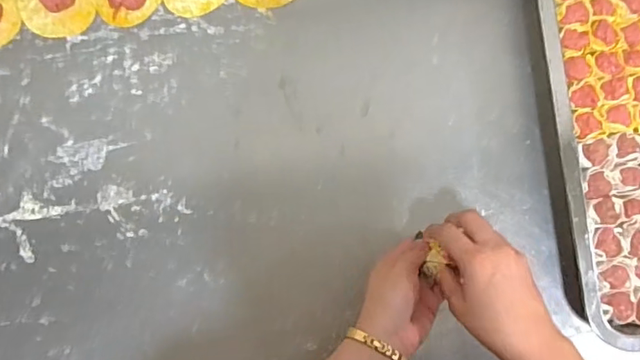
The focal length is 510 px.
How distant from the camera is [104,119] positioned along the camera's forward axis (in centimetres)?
55.4

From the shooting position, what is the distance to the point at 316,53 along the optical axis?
55.0 cm

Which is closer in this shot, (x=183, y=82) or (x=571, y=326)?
(x=571, y=326)

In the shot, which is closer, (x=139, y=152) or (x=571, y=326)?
(x=571, y=326)

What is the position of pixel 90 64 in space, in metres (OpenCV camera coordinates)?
(-0.245, -0.122, 0.564)

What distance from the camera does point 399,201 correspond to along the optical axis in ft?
1.702

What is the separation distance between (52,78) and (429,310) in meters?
0.459

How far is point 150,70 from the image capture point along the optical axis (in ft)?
1.832

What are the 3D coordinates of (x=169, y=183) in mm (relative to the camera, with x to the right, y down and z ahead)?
(-155, 5, 535)

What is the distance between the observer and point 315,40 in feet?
1.816

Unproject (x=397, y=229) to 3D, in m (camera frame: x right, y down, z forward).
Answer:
(0.080, 0.052, 0.513)

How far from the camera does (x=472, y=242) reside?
39.6 centimetres

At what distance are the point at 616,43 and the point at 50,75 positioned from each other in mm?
586

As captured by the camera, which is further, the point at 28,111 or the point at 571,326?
the point at 28,111

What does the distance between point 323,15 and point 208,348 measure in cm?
36.9

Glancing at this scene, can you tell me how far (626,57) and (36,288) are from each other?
637mm

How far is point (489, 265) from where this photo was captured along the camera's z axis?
1.228 feet

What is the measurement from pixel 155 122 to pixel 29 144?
0.444 feet

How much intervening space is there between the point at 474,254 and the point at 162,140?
341mm

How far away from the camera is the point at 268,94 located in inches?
21.28

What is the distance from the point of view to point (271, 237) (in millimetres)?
517
